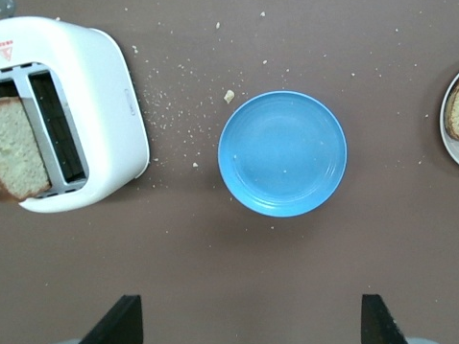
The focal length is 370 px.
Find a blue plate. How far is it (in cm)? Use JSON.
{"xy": [283, 143], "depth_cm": 58.5}
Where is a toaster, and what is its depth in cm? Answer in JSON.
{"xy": [67, 71], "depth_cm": 40.2}
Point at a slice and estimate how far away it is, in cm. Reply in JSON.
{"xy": [3, 155], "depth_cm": 36.7}
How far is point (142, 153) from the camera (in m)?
0.547
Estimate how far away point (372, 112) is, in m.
0.585
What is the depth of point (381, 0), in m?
0.550
